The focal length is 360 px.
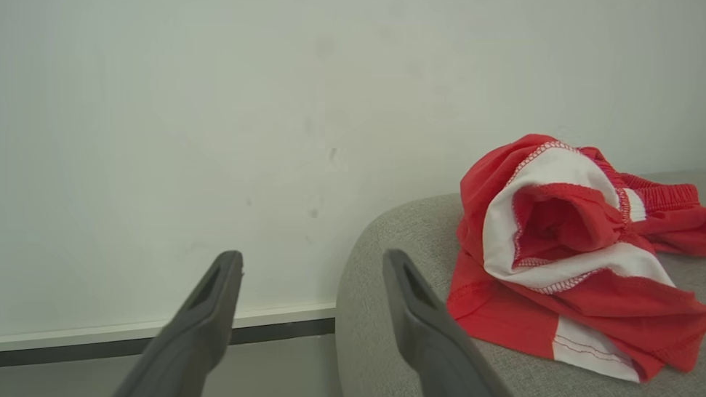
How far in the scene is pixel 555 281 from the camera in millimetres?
200

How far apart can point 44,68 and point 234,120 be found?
0.21 m

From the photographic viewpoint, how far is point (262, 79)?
0.43 m

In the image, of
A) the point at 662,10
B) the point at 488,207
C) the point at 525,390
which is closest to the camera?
the point at 525,390

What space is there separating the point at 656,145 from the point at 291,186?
560 millimetres

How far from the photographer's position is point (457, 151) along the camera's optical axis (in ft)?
1.70

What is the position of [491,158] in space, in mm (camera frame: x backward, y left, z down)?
(-251, -93, -26)

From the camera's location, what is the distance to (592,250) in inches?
7.77

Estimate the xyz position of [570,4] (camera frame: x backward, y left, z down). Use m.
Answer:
(-0.463, -0.259, -0.230)

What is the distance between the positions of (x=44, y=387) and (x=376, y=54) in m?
0.71

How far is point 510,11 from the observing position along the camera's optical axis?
45.5 centimetres

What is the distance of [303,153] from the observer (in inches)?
18.80

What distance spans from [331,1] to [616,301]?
39.1 cm

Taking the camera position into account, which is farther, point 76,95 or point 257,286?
point 257,286

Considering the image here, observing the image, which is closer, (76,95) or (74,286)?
(76,95)

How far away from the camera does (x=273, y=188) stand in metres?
0.49

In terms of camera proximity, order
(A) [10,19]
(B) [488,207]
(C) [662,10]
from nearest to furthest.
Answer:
(B) [488,207]
(A) [10,19]
(C) [662,10]

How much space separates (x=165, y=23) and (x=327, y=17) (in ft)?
0.58

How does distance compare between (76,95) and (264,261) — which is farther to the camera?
(264,261)

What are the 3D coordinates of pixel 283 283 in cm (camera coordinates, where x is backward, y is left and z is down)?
(-55.4, 11.4, 13.9)

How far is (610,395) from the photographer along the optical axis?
6.59 inches

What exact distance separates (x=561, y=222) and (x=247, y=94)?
364 mm

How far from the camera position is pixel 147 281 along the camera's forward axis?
19.95 inches
